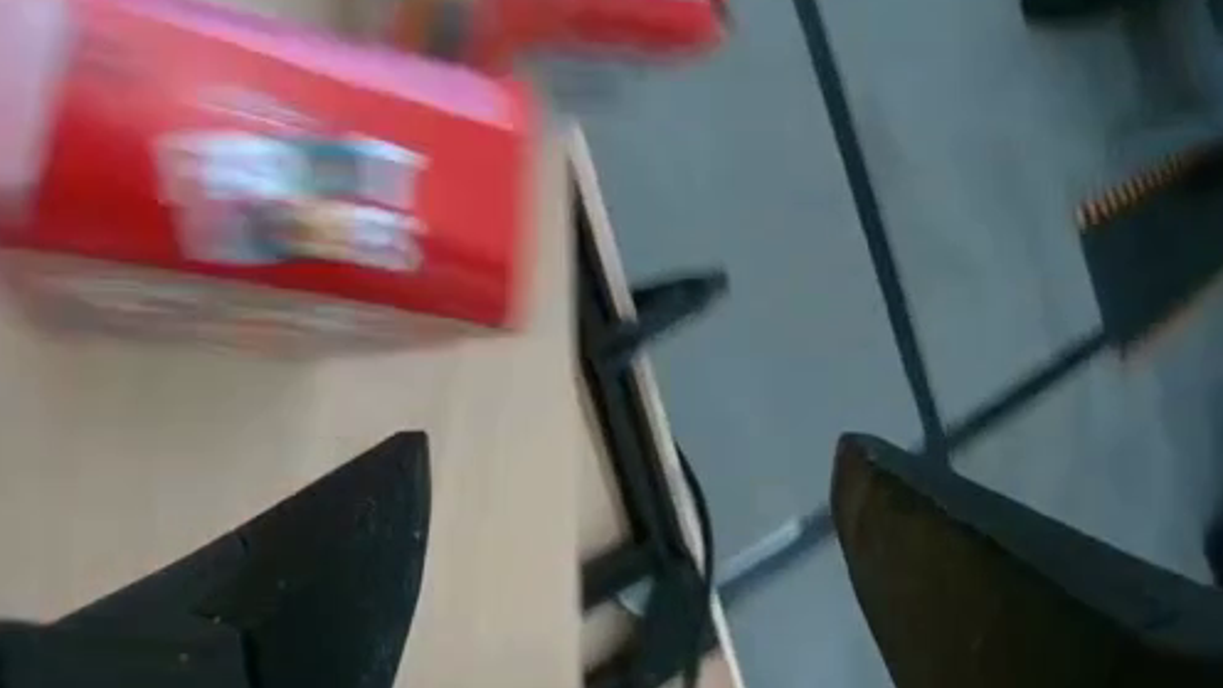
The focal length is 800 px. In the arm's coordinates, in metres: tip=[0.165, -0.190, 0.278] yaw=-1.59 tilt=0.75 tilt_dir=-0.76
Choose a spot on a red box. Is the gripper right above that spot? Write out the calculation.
Red box: at (225, 178)
Going straight down, the gripper lands at: (337, 466)
Offset right in the image ≈ -0.052 m
Offset up in the image ≈ 0.037 m
Image right, in the arm's axes = (cos(yaw), sin(yaw)) = (cos(-1.59), sin(-1.59)) = (-0.019, -1.000)
Image up, in the arm's axes = (-sin(yaw), cos(yaw)) = (1.000, -0.019)
Move = offset right · image right + offset up · image up = -0.052 · (-0.019, -1.000) + 0.037 · (1.000, -0.019) = (0.038, 0.051) m
Target = tip + move = (0.165, -0.190) + (0.038, 0.051) = (0.203, -0.139) m
Length of the move = √(0.038² + 0.051²) = 0.064 m
Lined up (within 0.02 m)? 0.064 ≥ 0.02, so no
